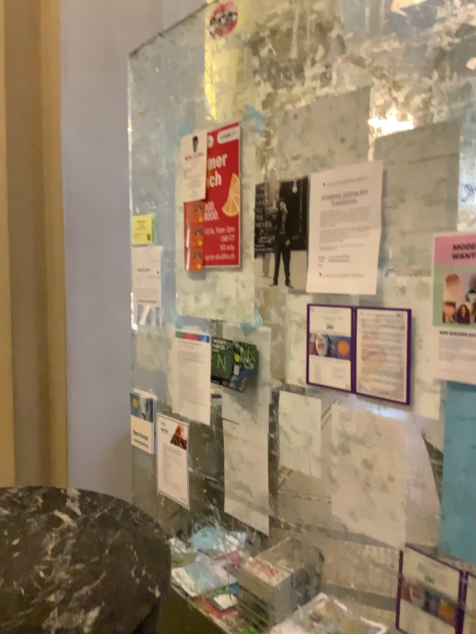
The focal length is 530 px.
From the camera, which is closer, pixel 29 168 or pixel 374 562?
pixel 374 562

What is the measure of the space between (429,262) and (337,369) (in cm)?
34

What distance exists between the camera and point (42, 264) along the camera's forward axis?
252 centimetres

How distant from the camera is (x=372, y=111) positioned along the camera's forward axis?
3.94ft

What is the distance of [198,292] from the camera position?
1761 millimetres

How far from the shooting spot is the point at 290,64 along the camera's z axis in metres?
1.36

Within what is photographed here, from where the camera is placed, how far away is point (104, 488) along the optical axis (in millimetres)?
2670

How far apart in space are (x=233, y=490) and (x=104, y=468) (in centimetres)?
121

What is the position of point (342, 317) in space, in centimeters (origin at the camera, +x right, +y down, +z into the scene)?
(25, 2, 126)

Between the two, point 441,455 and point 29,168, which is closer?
point 441,455

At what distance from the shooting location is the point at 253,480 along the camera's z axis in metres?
1.58

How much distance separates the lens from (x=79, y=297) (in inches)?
100

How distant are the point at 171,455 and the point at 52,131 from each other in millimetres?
1585

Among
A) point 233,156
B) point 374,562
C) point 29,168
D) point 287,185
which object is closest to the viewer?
point 374,562

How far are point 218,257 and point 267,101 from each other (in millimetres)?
474

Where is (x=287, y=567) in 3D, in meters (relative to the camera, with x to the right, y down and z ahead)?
(0.17, 0.84, 1.73)

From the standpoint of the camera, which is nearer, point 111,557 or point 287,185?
point 111,557

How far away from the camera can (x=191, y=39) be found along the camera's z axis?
1.71m

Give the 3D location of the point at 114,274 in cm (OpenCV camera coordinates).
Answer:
(-60, -17, 258)

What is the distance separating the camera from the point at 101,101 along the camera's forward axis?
253cm

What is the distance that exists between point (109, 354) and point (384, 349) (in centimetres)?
172

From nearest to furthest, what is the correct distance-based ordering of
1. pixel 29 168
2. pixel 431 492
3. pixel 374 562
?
pixel 431 492 → pixel 374 562 → pixel 29 168

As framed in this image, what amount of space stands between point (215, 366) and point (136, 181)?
84 centimetres
